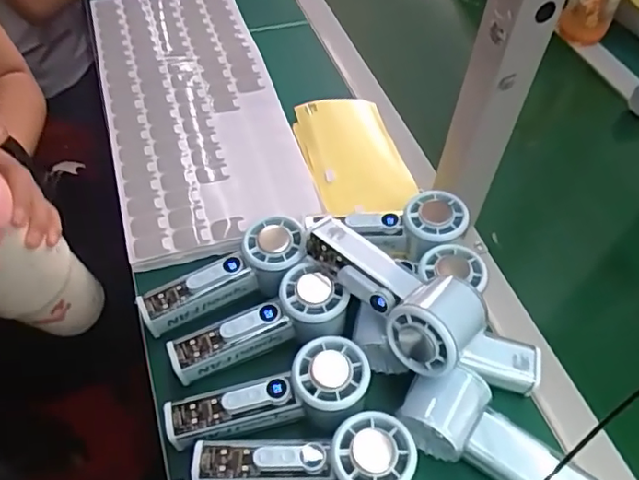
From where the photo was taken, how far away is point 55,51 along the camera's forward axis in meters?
1.056

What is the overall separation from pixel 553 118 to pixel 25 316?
83.6cm

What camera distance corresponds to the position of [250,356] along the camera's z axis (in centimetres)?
47.3

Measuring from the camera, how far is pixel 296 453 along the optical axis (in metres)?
0.396

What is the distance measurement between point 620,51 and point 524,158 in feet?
0.756

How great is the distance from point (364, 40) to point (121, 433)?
1.009 m

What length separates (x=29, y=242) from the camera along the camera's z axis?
17.29 inches

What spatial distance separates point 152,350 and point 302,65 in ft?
1.677

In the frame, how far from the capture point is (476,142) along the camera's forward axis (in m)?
0.495

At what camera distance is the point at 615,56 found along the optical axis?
0.847 metres

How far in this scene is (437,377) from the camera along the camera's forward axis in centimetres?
41.4

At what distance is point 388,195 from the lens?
64.0cm

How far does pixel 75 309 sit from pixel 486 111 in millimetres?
412

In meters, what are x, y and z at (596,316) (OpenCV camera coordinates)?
(0.409, 0.113, 0.844)

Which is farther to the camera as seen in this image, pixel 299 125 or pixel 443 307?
pixel 299 125

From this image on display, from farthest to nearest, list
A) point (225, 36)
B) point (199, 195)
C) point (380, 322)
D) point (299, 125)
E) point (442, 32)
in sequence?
point (442, 32) → point (225, 36) → point (299, 125) → point (199, 195) → point (380, 322)

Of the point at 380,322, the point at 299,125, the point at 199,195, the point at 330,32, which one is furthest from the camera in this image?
the point at 330,32

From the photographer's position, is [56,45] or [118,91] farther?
[56,45]

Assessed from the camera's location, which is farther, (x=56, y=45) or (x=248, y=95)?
(x=56, y=45)

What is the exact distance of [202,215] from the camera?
56.9cm

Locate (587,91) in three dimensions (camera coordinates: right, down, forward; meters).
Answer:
(0.425, -0.235, 0.905)

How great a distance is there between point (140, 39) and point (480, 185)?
19.50 inches

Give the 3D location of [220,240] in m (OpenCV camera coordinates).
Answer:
(-0.095, 0.001, 0.550)
